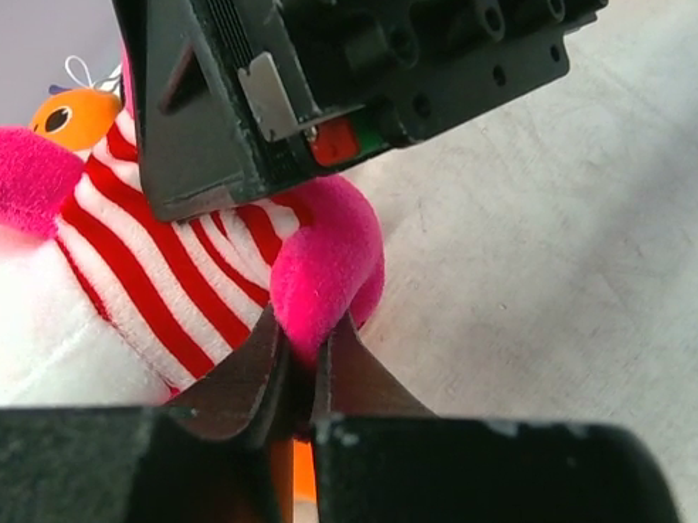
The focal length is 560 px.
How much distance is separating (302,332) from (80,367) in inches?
2.58

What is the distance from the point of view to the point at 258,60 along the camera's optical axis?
0.196ft

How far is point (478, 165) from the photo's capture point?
0.342 meters

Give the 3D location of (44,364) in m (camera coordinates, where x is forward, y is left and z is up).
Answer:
(0.138, 0.076, -0.026)

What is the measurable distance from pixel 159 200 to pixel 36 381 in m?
0.055

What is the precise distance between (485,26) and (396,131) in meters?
0.019

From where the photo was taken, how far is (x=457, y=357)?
30.4 centimetres

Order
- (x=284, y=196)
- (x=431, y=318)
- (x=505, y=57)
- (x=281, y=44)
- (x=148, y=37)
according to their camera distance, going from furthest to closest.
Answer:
(x=431, y=318) > (x=284, y=196) > (x=148, y=37) > (x=505, y=57) > (x=281, y=44)

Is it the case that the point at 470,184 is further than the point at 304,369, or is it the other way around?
the point at 470,184

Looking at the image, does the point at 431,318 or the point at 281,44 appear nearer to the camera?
the point at 281,44

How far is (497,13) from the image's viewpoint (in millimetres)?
74

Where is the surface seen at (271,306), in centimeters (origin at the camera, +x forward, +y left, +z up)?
(12.9, 1.8, -1.0)

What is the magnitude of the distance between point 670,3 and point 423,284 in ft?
0.730

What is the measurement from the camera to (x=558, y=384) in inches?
10.95

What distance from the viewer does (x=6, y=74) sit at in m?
0.538

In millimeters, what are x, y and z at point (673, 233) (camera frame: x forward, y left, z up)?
(281, -163, 14)

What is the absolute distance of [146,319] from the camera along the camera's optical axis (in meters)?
0.143

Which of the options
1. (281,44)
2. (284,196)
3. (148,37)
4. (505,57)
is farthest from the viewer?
(284,196)

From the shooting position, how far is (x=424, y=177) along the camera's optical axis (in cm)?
35.5

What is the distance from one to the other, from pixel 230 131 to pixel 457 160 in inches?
11.47

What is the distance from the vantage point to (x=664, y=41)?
1.050 ft

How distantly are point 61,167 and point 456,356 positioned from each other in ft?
0.723

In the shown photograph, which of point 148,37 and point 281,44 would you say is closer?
point 281,44
